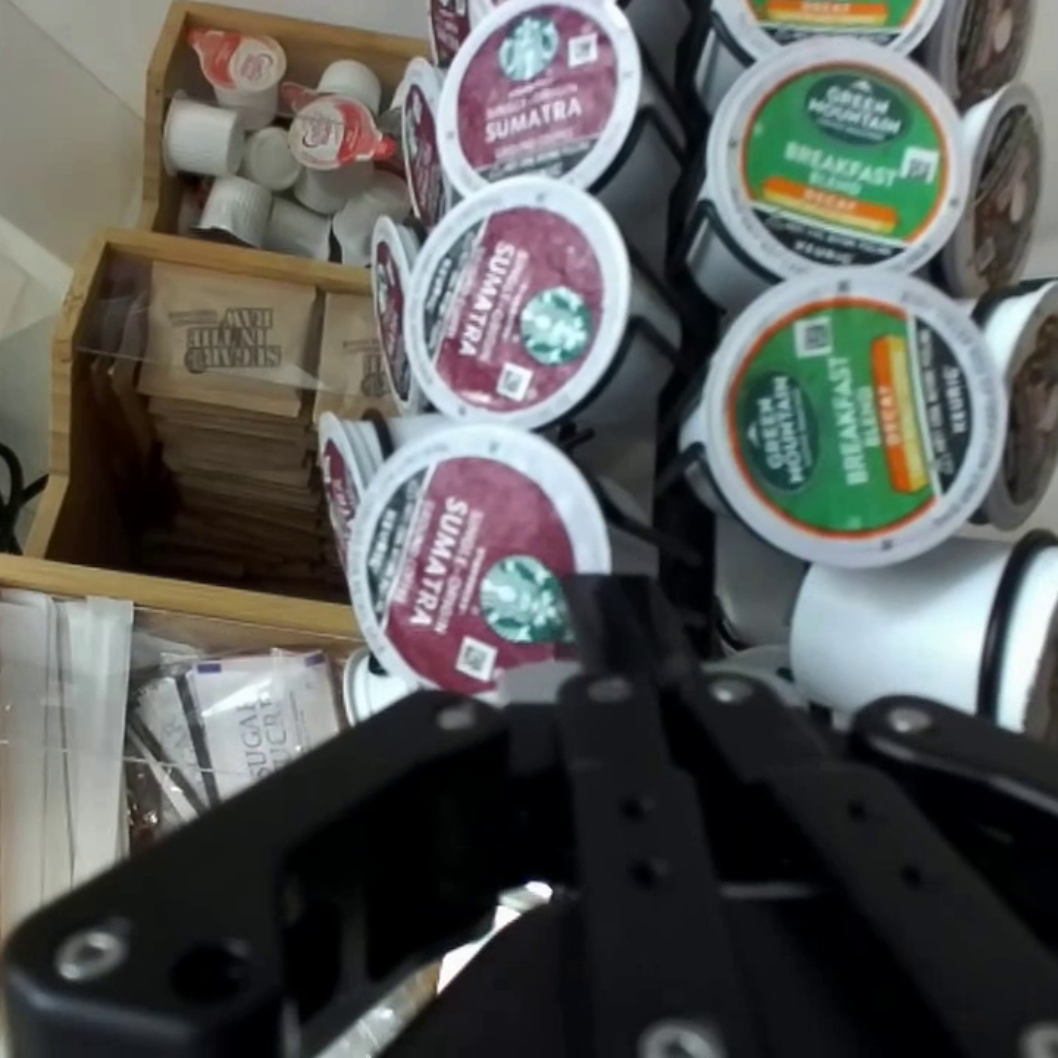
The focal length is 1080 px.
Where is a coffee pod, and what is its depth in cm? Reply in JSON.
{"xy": [842, 428], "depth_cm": 17.1}
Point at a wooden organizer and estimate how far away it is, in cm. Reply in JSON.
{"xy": [202, 614], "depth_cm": 34.4}
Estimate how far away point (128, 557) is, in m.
0.503
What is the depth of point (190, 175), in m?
0.488
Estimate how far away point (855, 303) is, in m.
0.172
